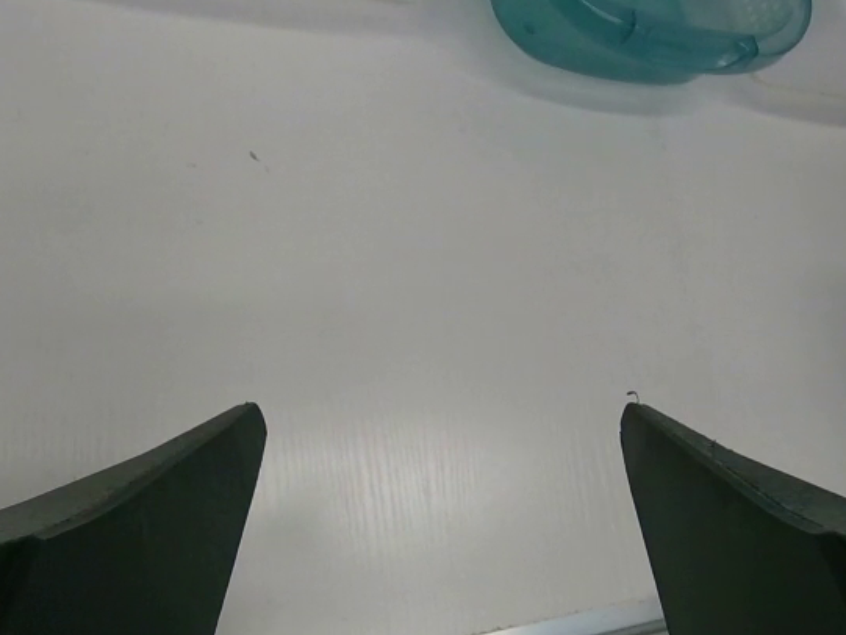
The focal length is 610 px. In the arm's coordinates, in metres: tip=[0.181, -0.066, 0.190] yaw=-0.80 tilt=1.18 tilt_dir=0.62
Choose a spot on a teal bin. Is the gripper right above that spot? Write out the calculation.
Teal bin: pixel (641, 22)
Spot straight below the gripper: (297, 475)
Gap right in the picture: about 0.176 m
Gap up in the picture: about 0.266 m
Picture right, in the arm's axes = (cos(yaw), sin(yaw)) = (cos(-0.80), sin(-0.80)) = (0.697, -0.717)
Picture up, in the arm's axes = (-sin(yaw), cos(yaw)) = (0.717, 0.697)
Move = gap right * picture right + gap up * picture up = 0.176 * (0.697, -0.717) + 0.266 * (0.717, 0.697) = (0.313, 0.059) m
New position = tip + move = (0.181, -0.066) + (0.313, 0.059) = (0.494, -0.007) m
Distance to move = sqrt(0.313^2 + 0.059^2) = 0.319 m
Lined up (within 0.02 m)? 0.319 >= 0.02, so no
